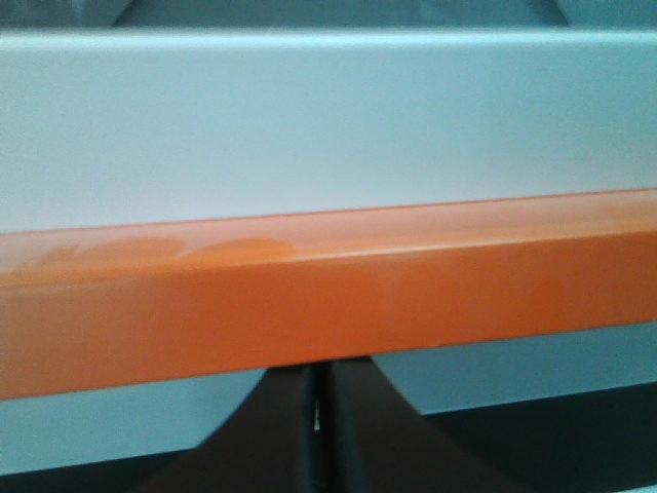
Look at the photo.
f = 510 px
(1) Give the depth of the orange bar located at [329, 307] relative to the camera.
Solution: 9 centimetres
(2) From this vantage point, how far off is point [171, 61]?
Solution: 9 centimetres
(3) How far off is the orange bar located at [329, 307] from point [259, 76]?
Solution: 5 centimetres
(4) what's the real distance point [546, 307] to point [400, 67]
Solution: 5 centimetres
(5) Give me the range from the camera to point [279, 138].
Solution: 11 centimetres
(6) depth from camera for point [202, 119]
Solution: 10 centimetres
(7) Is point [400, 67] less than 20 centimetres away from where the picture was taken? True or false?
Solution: true
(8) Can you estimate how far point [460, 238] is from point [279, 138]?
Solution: 4 centimetres
